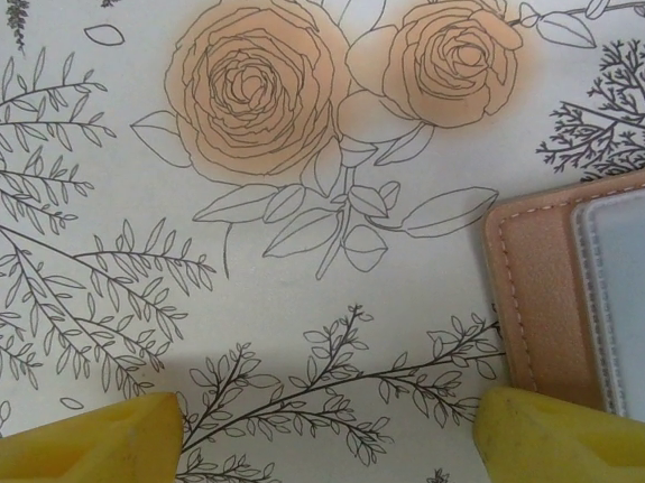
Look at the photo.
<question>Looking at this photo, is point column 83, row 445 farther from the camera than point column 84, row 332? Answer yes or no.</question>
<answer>no</answer>
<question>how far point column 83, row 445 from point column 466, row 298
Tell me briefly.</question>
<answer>Straight line: 7.6 centimetres.</answer>
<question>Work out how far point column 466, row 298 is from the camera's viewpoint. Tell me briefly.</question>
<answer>It's about 9.1 centimetres away.</answer>
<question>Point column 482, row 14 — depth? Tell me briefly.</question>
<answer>Roughly 8.9 centimetres from the viewpoint.</answer>
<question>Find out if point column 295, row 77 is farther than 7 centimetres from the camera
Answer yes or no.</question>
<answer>yes</answer>
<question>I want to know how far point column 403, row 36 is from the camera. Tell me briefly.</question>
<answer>9.1 centimetres or so.</answer>
